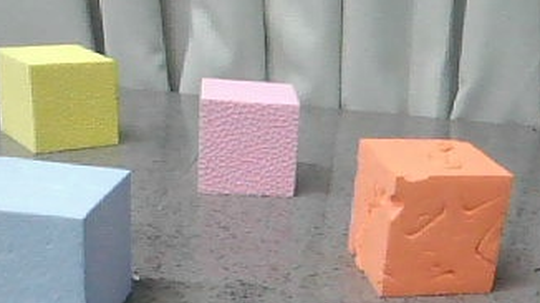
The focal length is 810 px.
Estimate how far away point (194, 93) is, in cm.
76.2
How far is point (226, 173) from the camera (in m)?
0.51
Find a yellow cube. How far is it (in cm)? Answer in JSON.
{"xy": [58, 90], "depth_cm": 54.5}
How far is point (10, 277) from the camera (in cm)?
31.1
